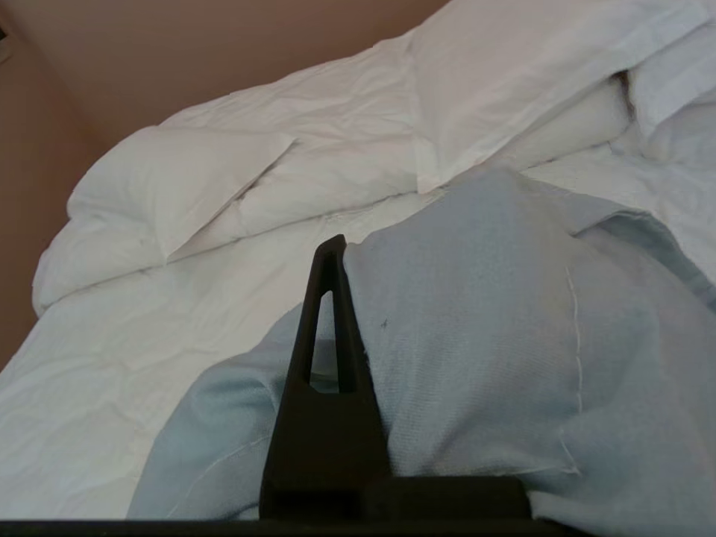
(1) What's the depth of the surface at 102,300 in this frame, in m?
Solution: Depth: 1.29 m.
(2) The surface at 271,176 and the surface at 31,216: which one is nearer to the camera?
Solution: The surface at 271,176 is closer.
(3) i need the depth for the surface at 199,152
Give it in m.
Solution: The depth is 1.26 m.
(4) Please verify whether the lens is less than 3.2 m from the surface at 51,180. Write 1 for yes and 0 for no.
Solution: 1
